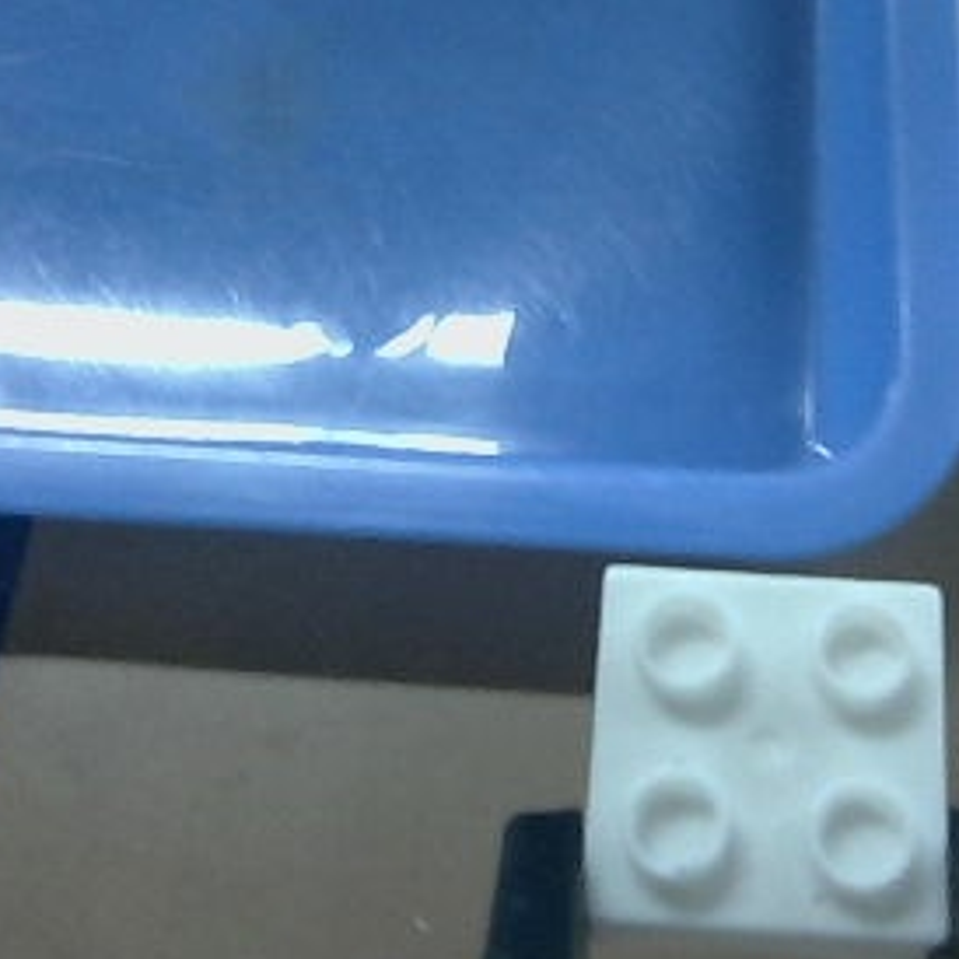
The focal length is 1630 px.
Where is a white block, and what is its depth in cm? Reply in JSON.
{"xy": [764, 803], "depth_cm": 14.4}
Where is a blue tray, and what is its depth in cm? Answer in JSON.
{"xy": [470, 169], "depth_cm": 32.1}
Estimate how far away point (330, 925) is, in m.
0.255
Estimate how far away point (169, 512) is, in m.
0.255
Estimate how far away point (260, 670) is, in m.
0.273
